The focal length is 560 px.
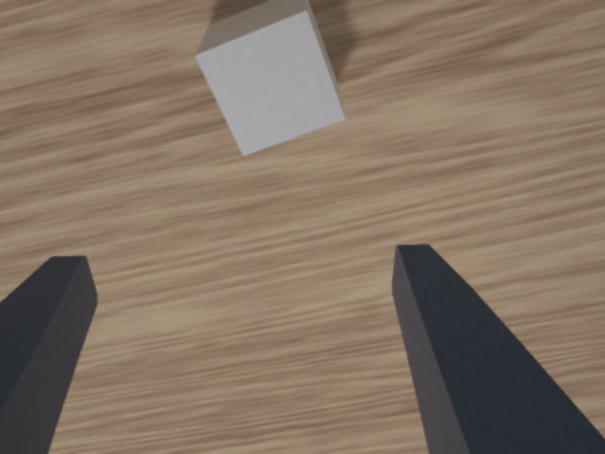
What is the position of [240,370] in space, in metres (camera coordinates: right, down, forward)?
(-0.046, 0.105, 0.410)

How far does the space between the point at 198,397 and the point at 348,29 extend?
0.290m

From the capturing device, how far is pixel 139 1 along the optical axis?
10.56 inches

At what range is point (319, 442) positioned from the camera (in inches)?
18.04

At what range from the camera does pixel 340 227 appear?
13.49 inches

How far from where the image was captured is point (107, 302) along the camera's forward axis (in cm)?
37.1

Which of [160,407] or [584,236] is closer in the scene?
[584,236]

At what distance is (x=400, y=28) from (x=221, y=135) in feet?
0.357

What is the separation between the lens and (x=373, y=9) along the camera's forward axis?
273mm

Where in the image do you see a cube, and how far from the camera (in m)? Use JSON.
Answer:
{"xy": [270, 73], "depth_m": 0.239}

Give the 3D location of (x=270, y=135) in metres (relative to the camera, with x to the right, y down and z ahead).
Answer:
(-0.015, -0.041, 0.254)

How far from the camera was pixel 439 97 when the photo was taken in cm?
29.9

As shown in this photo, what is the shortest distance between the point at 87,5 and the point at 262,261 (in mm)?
174

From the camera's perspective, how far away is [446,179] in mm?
326

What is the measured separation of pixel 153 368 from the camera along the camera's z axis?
407mm

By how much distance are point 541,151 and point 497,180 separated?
0.028 metres
